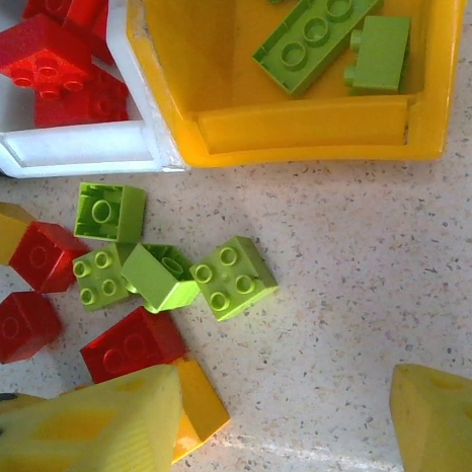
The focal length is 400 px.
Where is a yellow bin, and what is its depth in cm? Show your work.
Pixel: (298, 128)
Opposite edges: (146, 79), (455, 79)
Apparent span = 455 − 146 = 309 px
Actual span ≈ 12.0 cm
Depth = focal length × actual span / apparent span = 400 × 12.0 / 309 = 15.5 cm
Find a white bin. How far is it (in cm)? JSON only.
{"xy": [75, 143], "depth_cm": 20.6}
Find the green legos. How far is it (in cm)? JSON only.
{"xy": [379, 57], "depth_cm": 16.7}
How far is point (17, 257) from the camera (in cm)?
23.6
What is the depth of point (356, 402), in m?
0.20
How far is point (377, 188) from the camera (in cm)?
19.8
